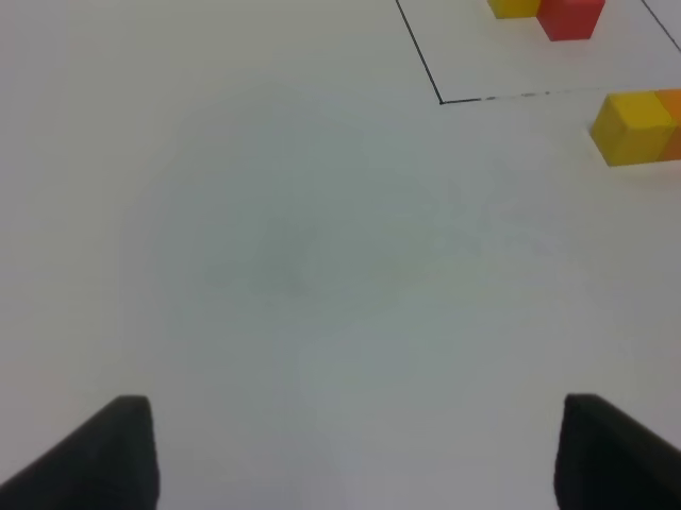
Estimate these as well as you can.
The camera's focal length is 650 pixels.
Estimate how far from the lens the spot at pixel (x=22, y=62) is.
Close to 0.558 m.
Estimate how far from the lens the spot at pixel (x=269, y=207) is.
Close to 0.469 m.
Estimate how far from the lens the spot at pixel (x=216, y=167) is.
Close to 0.491 m.
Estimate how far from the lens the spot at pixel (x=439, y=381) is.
Close to 0.390 m.
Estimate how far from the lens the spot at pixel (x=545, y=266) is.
Close to 0.446 m.
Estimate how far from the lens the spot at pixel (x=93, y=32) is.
Close to 0.587 m.
